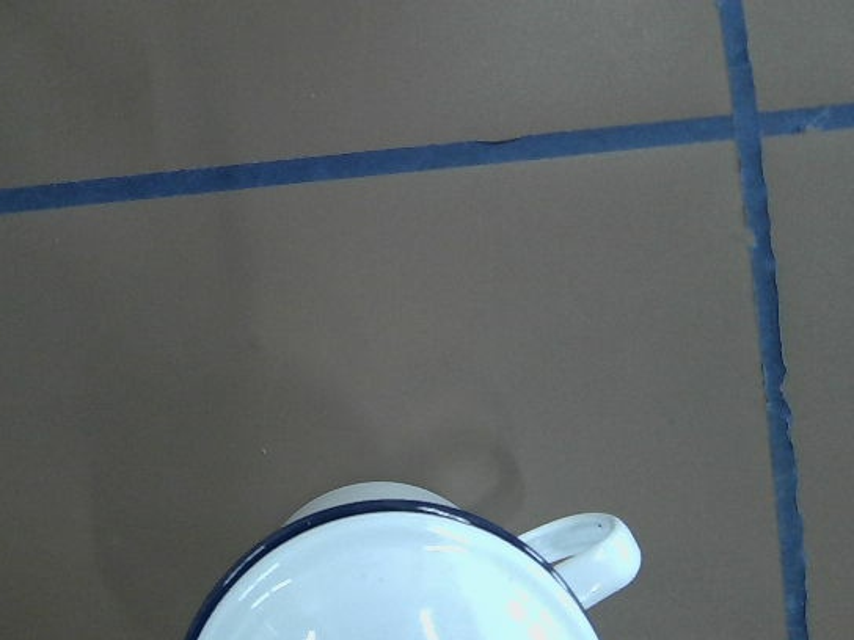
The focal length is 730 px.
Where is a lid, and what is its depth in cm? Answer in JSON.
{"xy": [374, 610], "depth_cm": 17.2}
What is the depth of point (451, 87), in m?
0.285
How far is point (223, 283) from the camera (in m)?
0.286
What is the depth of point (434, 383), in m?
0.284
